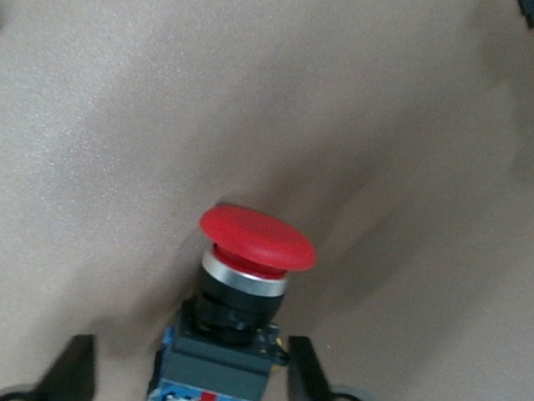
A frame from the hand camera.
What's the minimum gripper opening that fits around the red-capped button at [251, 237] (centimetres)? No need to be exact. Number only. 2
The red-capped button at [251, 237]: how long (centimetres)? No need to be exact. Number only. 4
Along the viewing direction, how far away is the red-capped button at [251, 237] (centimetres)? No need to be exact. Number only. 14
